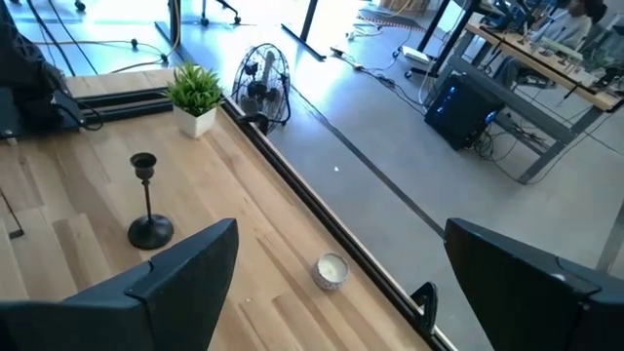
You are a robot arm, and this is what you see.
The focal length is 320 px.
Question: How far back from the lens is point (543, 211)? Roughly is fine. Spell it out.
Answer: two hundred sixty-four centimetres

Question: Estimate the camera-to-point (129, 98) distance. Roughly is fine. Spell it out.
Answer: seventy-four centimetres

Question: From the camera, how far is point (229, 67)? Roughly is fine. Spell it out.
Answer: two hundred sixty-five centimetres

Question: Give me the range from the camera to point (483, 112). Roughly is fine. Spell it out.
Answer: two hundred sixty-four centimetres

